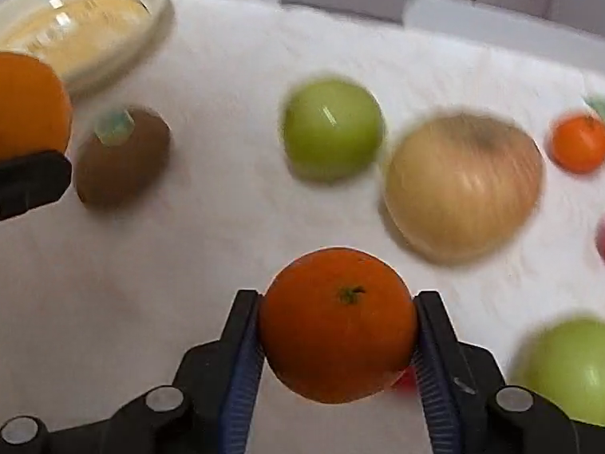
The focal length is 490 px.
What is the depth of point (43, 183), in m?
0.148
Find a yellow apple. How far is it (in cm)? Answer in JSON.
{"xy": [461, 184], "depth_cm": 18.5}
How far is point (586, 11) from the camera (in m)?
0.566
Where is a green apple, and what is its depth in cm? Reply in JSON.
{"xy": [330, 128], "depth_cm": 23.0}
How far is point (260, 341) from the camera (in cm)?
11.0
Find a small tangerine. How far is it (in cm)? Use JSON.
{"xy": [338, 321], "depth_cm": 9.8}
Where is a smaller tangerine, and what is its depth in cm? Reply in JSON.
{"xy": [581, 142], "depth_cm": 24.8}
